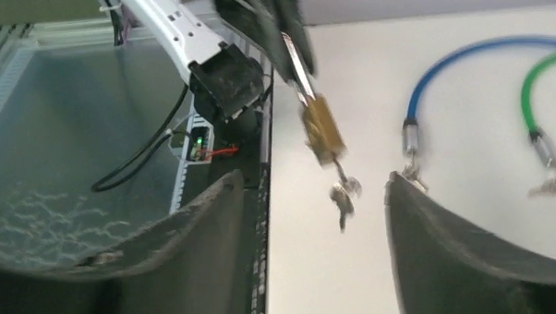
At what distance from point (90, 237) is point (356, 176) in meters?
0.356

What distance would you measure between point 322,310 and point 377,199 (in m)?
0.155

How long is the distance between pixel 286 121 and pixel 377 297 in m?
0.288

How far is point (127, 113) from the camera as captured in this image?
67.3cm

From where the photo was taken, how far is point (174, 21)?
1.603 ft

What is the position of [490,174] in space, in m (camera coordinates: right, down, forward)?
(0.285, 0.023, 0.507)

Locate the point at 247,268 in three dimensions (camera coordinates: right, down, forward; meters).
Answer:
(-0.034, 0.132, 0.489)

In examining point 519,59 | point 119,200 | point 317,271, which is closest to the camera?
point 317,271

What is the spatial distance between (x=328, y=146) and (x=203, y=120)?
0.493m

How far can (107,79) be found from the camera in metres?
0.728

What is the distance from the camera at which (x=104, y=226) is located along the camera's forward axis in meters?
0.552

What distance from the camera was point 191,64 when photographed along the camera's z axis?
1.585 feet

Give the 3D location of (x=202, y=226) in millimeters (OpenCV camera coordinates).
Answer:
(-18, 17, 99)

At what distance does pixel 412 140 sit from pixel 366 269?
0.607 feet

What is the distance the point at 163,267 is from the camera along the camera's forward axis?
0.074 m

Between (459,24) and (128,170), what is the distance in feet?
1.991

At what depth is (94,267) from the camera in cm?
7.2

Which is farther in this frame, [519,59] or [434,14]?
[434,14]

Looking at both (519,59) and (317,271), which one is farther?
(519,59)

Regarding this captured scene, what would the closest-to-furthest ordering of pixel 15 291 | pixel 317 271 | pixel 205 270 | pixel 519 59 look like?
pixel 15 291 → pixel 205 270 → pixel 317 271 → pixel 519 59

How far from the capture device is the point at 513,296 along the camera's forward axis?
5.2 cm

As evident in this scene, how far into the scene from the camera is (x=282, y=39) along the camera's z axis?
0.618 feet

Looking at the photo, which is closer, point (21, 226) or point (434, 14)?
point (21, 226)
